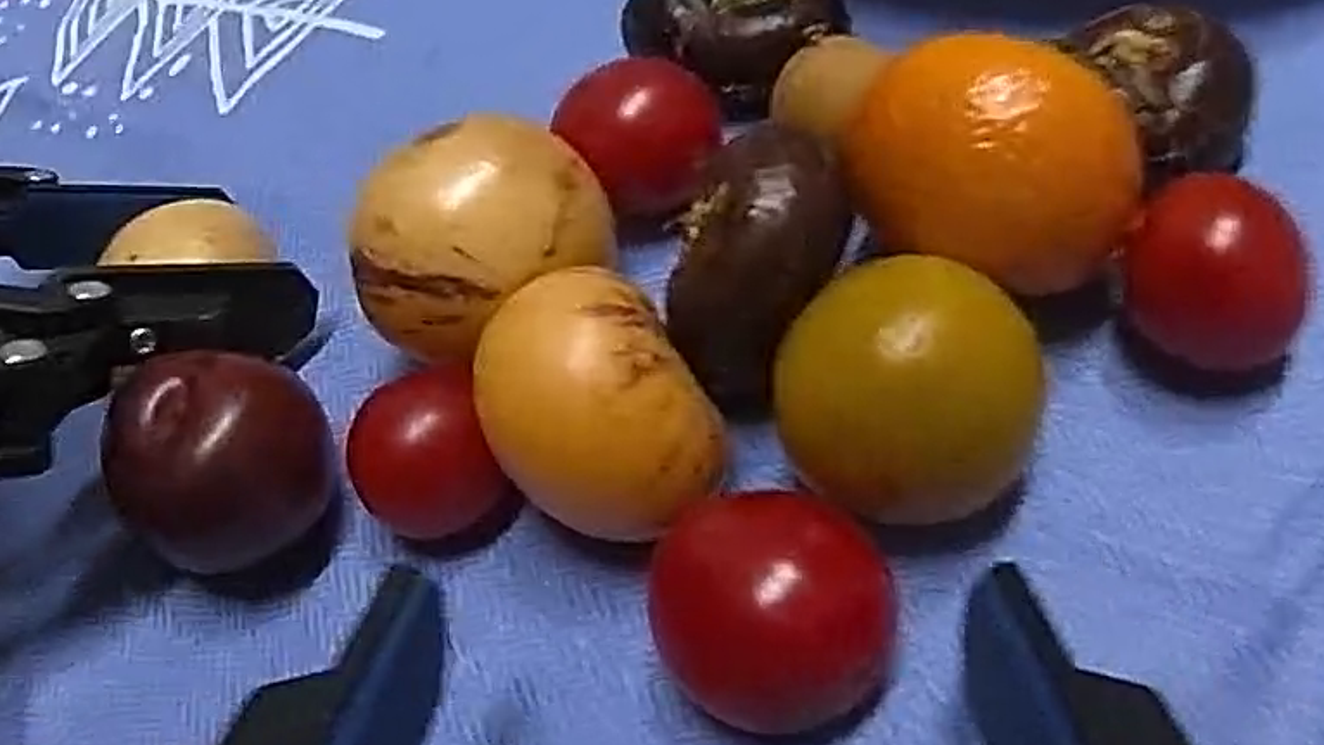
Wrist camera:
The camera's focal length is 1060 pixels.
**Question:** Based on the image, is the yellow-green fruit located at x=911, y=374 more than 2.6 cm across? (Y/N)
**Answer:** Y

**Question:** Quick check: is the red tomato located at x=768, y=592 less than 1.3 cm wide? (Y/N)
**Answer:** N

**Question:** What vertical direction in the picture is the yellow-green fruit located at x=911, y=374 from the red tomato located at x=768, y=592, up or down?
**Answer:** up

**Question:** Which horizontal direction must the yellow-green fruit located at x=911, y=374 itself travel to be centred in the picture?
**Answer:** left

